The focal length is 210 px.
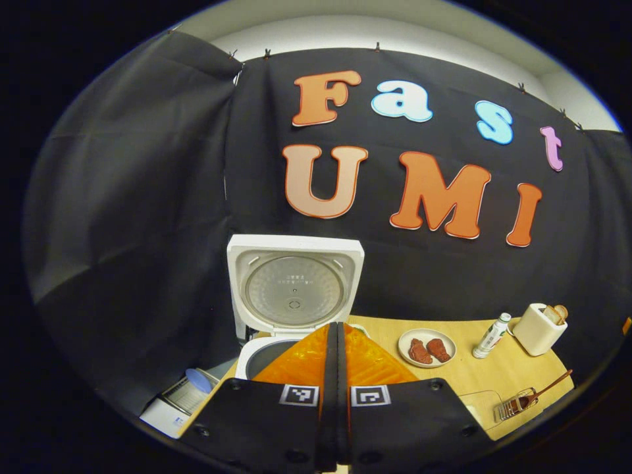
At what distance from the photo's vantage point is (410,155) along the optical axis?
652mm

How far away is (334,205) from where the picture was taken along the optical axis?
2.592ft

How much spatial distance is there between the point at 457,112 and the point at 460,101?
0.08 metres

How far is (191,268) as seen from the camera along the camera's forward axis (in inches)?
28.62

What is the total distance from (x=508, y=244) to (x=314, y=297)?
2.738ft

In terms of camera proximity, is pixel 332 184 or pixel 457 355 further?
pixel 332 184

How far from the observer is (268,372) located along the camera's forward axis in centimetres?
8.8

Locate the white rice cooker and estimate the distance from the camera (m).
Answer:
(257, 359), 0.353 m

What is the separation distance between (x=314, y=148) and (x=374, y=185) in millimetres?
284

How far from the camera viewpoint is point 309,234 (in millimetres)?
857

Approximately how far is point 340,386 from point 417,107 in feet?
3.00

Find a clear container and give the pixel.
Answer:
(480, 403)

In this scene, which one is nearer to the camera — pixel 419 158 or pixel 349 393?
pixel 349 393

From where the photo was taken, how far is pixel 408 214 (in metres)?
0.71

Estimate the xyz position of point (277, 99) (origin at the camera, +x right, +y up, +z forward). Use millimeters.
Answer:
(-189, 689, 734)

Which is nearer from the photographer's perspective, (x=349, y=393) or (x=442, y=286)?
(x=349, y=393)

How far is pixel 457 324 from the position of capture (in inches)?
25.82

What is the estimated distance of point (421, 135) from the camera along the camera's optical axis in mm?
625

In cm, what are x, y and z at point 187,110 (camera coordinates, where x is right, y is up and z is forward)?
(-50.5, 53.9, 54.3)
